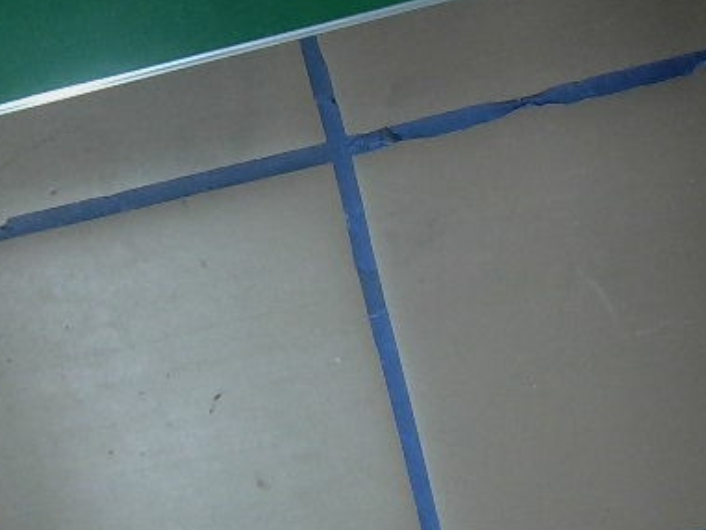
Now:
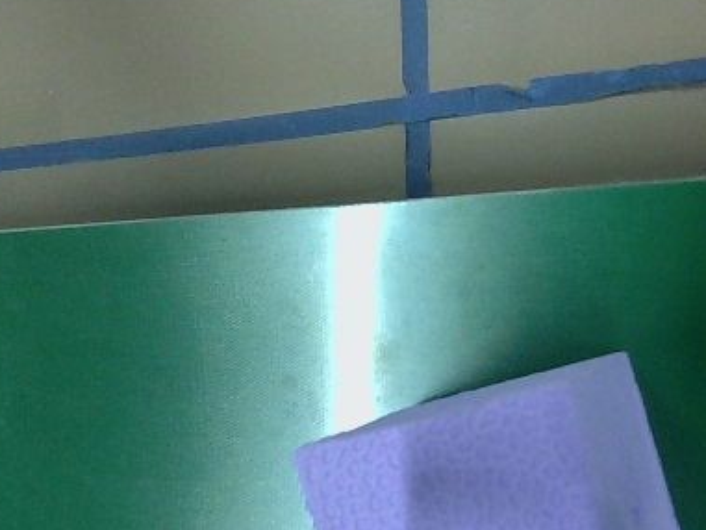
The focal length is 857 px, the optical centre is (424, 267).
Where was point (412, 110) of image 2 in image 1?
out of view
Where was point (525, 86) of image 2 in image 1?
out of view
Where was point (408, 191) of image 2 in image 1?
out of view
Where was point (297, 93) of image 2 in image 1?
out of view
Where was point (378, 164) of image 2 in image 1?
out of view
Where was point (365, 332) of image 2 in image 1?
out of view
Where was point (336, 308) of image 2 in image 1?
out of view
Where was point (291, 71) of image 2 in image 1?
out of view
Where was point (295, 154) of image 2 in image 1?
out of view
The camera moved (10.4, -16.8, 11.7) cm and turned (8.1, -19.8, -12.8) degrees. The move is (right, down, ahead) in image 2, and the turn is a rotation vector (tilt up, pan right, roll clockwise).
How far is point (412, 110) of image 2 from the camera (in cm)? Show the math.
Same point in image 1: out of view, so can't triangulate
Depth by eye ≈ 30.0 cm
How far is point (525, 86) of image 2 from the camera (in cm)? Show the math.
Same point in image 1: out of view, so can't triangulate
Depth by eye ≈ 28.4 cm
